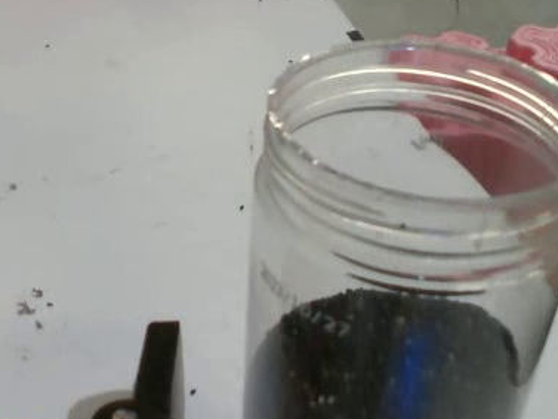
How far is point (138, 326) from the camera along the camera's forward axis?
376 millimetres

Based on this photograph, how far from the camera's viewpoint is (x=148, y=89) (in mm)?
538

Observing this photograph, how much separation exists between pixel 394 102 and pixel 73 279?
0.238 metres

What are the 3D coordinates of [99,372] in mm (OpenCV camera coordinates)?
(-71, 65, 353)

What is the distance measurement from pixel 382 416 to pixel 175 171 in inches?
11.99

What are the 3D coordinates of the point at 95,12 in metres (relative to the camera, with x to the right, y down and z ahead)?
(-0.129, -0.139, 0.621)

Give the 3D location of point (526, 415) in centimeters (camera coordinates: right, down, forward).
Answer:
(9.3, 7.8, 35.1)

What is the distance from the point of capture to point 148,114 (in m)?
0.515

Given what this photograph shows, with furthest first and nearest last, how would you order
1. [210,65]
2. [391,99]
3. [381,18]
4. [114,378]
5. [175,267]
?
1. [381,18]
2. [210,65]
3. [175,267]
4. [114,378]
5. [391,99]

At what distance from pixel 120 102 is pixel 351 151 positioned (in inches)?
13.70

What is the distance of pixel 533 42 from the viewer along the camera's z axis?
1070 millimetres

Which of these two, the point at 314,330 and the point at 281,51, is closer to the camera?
the point at 314,330

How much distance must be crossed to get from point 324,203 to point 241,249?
264 millimetres

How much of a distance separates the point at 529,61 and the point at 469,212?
961 millimetres

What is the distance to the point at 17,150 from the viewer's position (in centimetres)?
47.7

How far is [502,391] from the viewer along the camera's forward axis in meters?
0.185

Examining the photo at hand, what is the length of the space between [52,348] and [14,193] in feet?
0.374

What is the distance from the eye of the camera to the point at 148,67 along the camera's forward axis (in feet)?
1.838

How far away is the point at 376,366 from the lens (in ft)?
0.570

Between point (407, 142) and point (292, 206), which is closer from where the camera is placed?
point (292, 206)

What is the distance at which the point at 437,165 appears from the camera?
0.664 ft

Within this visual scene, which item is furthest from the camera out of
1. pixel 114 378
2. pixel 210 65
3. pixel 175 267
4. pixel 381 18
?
pixel 381 18

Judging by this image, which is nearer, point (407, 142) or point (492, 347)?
point (492, 347)
